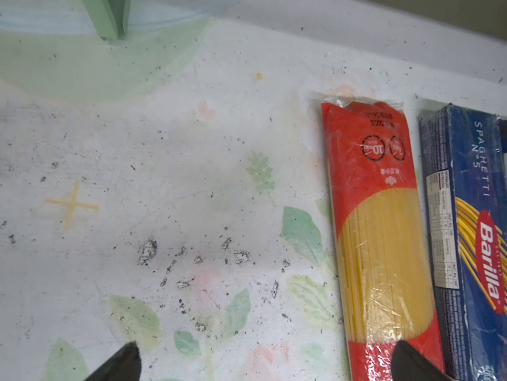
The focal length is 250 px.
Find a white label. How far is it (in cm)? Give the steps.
Location: (439, 179)
Edges: (437, 172), (446, 287)
Size in pixels = √((446 − 437)² + (287 − 172)²) = 115 px
Physical size ≈ 9.8 cm
Distance = focal length × physical size ÷ size in pixels = 250 × 9.8 ÷ 115 = 21.3 cm
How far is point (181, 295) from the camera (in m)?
0.184
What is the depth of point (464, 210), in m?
0.223
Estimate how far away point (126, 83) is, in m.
0.195
